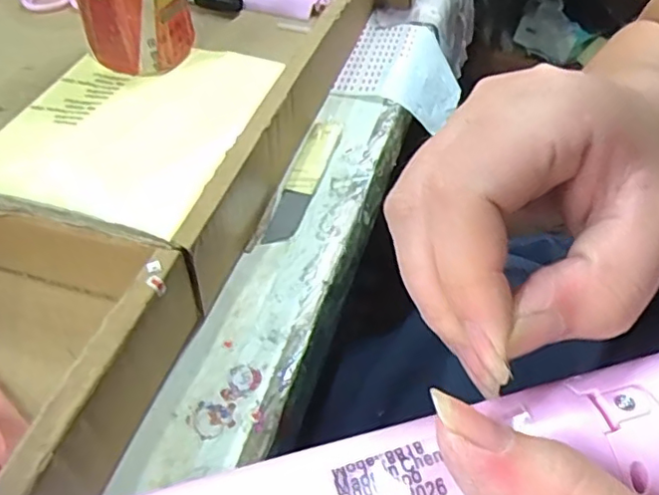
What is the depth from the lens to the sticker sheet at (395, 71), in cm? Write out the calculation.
Opposite edges: (351, 51), (460, 96)
Real size parallel to the image plane ≈ 9.6 cm
Size in the image = √((460 - 351)² + (96 - 51)²) = 118 px
Focal length ≈ 600 px
Depth = focal length × real size / size in the image = 600 × 9.6 / 118 = 48.8 cm
